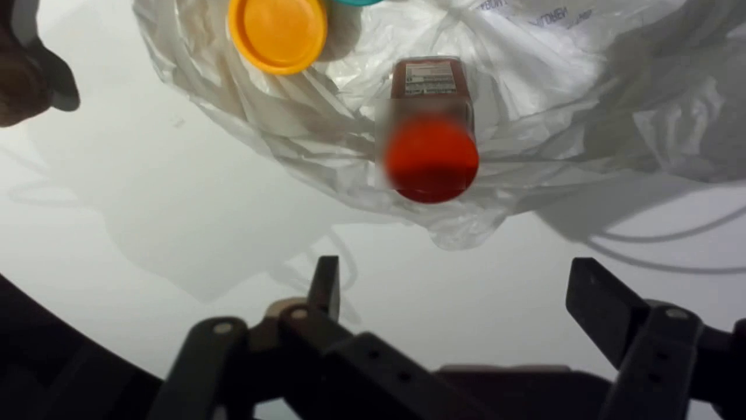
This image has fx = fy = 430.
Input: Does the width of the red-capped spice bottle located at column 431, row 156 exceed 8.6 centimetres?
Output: No.
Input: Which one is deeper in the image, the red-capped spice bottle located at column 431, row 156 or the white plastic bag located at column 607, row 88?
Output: Farther: the white plastic bag
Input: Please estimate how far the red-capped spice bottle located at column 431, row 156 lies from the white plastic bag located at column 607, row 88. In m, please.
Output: That's roughly 0.15 metres.
